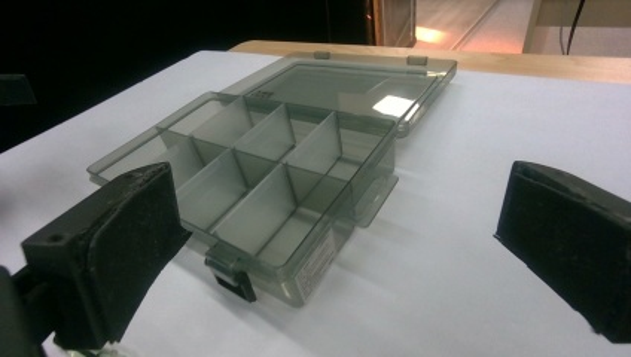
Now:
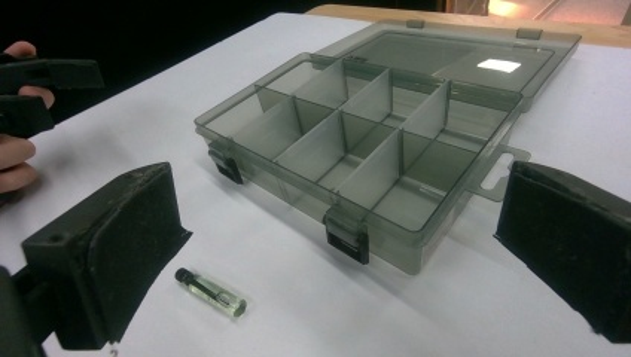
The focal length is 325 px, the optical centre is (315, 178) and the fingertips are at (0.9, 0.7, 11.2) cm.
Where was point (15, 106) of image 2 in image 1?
out of view
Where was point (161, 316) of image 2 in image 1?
out of view
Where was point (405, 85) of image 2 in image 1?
[301, 118]
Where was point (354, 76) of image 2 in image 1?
[258, 111]
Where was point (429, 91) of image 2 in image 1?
[321, 122]
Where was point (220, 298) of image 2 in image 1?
out of view
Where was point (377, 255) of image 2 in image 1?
[265, 291]
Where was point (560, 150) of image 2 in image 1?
[439, 169]
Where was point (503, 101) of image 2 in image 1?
[383, 128]
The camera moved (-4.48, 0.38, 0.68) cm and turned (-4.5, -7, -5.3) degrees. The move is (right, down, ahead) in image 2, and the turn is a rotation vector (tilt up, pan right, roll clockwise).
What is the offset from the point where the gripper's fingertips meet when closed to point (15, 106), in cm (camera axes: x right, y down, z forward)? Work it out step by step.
Same point in image 1: out of view, so can't triangulate
Estimated depth ~ 20.0 cm
Right of the camera ~ -18.6 cm
Down from the camera ~ -4.5 cm
Offset = (right, down, depth) - fingertips = (-18.6, -4.5, 20.0) - (0.9, 0.7, 11.2) = (-19.5, -5.2, 8.8) cm
Would the fingertips close on that exact spot? no
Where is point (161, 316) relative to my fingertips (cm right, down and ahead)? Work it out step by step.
Same point in image 1: out of view, so can't triangulate
Estimated depth ~ 18.5 cm
Right of the camera = (x - centre x) * depth / focal length = (161 - 315) * 18.5 / 325 = -8.8 cm
Down from the camera = (y - centre y) * depth / focal length = (316 - 178) * 18.5 / 325 = 7.9 cm
Offset = (right, down, depth) - fingertips = (-8.8, 7.9, 18.5) - (0.9, 0.7, 11.2) = (-9.7, 7.2, 7.3) cm
Would the fingertips close on that exact spot? no
